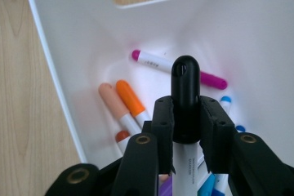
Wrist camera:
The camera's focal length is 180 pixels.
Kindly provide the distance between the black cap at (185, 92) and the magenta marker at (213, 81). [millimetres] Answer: 155 millimetres
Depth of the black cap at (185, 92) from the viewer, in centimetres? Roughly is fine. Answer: 10 centimetres
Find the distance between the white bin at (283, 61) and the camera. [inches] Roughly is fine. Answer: 7 inches
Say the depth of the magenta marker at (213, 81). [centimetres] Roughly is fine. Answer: 24 centimetres
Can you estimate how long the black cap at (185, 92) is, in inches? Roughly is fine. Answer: 2 inches
